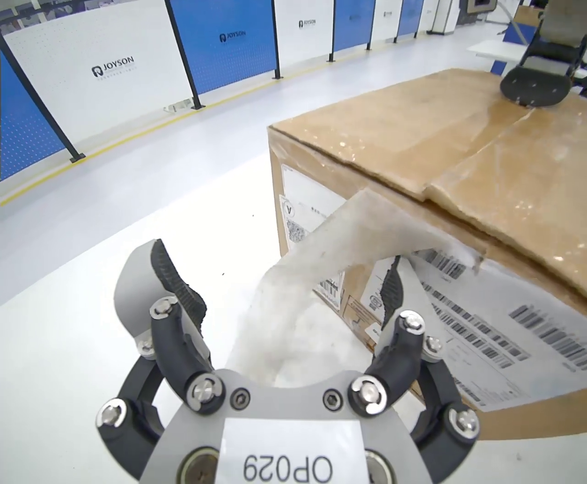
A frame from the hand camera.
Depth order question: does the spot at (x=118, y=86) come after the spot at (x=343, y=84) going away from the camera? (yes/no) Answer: No
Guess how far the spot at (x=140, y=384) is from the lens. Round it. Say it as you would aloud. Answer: Seven centimetres
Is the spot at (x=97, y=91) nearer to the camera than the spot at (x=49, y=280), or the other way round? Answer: The spot at (x=49, y=280)
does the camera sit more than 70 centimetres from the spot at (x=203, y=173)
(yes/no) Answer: Yes
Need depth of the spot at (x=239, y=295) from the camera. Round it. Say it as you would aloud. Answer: Twenty-five centimetres
